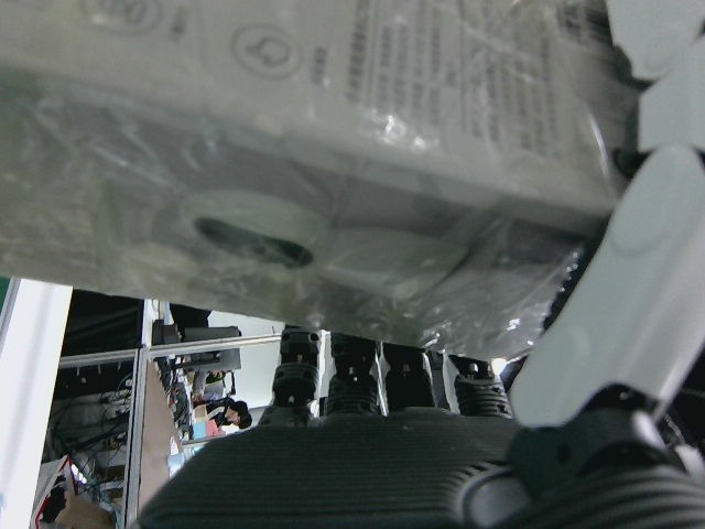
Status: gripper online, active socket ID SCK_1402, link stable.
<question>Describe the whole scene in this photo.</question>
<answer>A pale package with printed text, wrapped in shiny clear plastic, fills the upper part of the view next to the white and black parts of a robotic hand. Behind it is a cluttered indoor workspace with metal framing, equipment and a dark-haired person in the distance.</answer>
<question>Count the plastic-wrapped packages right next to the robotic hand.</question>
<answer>There is one plastic-wrapped package next to the hand.</answer>
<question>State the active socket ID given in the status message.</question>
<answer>The active socket ID is SCK_1402.</answer>
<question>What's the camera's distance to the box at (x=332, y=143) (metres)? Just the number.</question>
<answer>0.101</answer>
